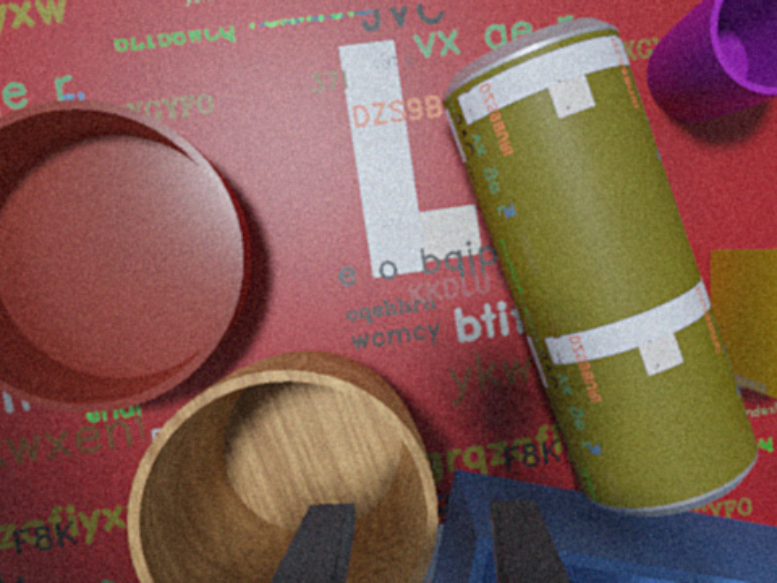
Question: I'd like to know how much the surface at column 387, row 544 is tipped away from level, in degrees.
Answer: 86°

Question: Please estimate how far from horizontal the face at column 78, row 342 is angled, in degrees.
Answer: 0°

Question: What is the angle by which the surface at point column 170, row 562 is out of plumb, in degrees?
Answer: 1°

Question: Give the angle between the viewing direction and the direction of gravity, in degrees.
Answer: 3°

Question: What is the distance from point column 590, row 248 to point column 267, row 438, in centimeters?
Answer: 12.0 centimeters

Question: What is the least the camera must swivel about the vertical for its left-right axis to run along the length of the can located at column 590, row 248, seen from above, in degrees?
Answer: 69°

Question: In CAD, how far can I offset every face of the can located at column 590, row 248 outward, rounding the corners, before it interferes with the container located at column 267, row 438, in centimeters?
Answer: 4.0 centimeters

